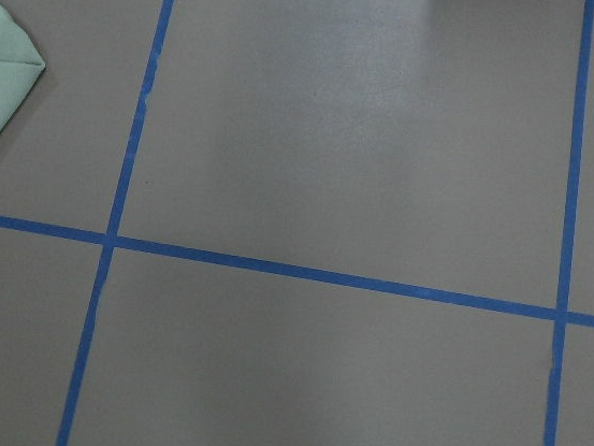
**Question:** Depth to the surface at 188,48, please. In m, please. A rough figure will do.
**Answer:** 0.47 m.

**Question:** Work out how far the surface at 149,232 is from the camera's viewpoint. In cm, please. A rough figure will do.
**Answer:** 44 cm.

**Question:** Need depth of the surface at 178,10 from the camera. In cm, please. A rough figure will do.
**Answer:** 47 cm.

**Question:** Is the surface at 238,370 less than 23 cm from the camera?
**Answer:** No.

